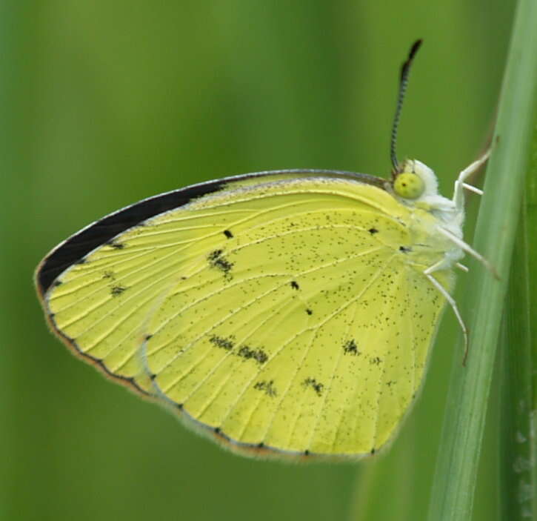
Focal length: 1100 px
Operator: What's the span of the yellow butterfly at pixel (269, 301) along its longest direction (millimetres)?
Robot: 22 millimeters
